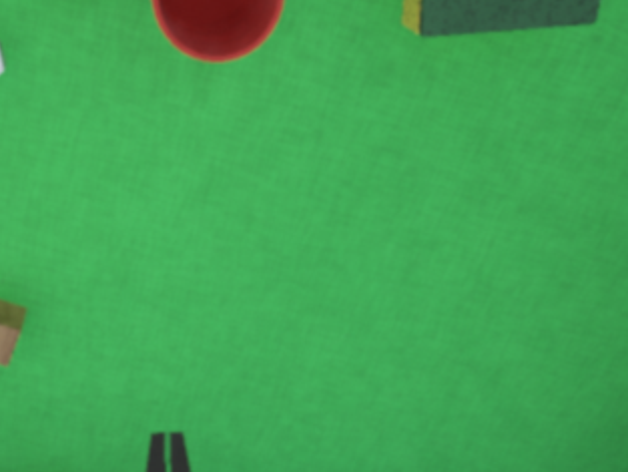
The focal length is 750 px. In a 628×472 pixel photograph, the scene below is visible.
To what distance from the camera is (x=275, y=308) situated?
0.571m

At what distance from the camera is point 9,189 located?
0.487 metres

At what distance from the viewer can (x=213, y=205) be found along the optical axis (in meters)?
0.524

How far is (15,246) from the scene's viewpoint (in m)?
0.505

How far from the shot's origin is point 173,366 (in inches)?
22.66

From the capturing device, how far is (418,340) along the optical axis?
2.002ft

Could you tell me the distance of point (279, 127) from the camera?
509 millimetres
